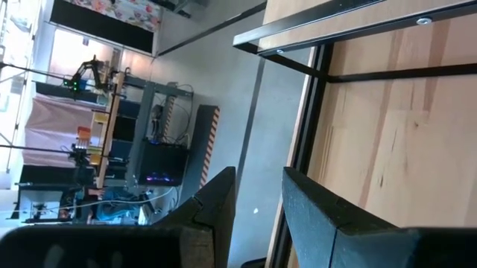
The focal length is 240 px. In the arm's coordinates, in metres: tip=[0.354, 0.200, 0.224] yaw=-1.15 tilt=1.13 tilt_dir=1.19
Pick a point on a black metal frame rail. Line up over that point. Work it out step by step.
Black metal frame rail: at (303, 149)
Spot straight below the gripper: (449, 203)
Offset right in the picture: about -0.151 m
Offset up in the picture: about 0.089 m
Picture right, in the arm's axes = (cos(yaw), sin(yaw)) = (cos(-1.15), sin(-1.15)) = (0.408, -0.913)
Picture up, in the arm's axes = (-sin(yaw), cos(yaw)) = (0.913, 0.408)
Move = offset right * picture right + offset up * picture up = -0.151 * (0.408, -0.913) + 0.089 * (0.913, 0.408) = (0.020, 0.174) m
Goal = tip + move = (0.354, 0.200) + (0.020, 0.174) = (0.374, 0.374) m
Distance to move = sqrt(0.020^2 + 0.174^2) = 0.175 m
Already lined up (within 0.02 m)? 0.175 >= 0.02, so no
